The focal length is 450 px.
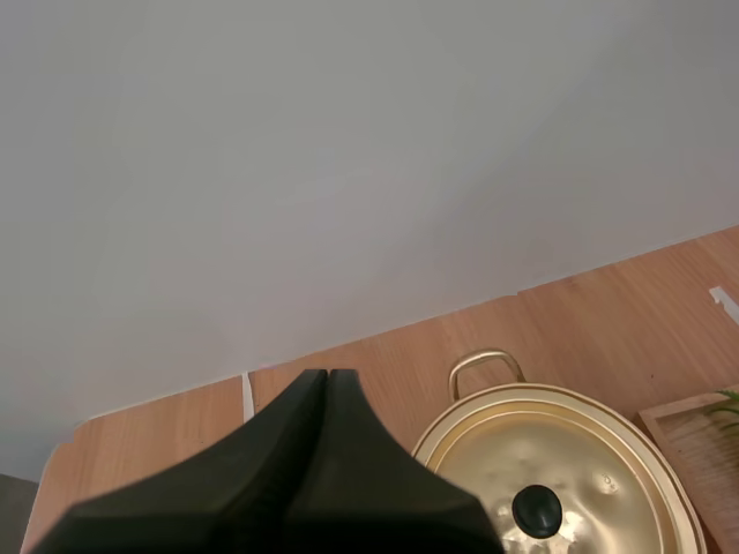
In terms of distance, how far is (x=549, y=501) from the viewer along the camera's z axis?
0.853 ft

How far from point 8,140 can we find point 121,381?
0.264 meters

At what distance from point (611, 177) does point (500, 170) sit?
100mm

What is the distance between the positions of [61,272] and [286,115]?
0.198m

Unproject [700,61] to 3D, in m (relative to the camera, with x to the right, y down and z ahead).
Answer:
(0.212, -0.141, 0.292)

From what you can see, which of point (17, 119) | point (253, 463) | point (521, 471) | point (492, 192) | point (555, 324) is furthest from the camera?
point (555, 324)

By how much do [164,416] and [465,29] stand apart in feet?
1.433

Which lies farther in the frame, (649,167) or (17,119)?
(649,167)

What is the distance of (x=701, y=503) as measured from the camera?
29.7cm

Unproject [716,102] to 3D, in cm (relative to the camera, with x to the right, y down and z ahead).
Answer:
(24.4, -12.5, 32.0)

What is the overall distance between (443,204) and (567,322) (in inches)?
6.98

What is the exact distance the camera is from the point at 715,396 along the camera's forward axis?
32.9 cm

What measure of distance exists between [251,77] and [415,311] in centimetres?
26.5

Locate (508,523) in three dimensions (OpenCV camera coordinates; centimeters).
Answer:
(7.9, 15.0, 26.9)

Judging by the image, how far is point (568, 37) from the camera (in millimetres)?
261

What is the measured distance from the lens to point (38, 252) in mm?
295

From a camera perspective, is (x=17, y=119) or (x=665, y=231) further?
(x=665, y=231)

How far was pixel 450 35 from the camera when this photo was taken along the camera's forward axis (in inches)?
9.67

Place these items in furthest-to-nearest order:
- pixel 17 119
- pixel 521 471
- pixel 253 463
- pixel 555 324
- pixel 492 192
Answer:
pixel 555 324 > pixel 492 192 > pixel 521 471 > pixel 17 119 > pixel 253 463

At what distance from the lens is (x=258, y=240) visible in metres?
0.330

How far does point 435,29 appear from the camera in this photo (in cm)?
24.1

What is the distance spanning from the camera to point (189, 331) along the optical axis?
39.3cm

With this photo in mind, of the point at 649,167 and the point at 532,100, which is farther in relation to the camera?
the point at 649,167
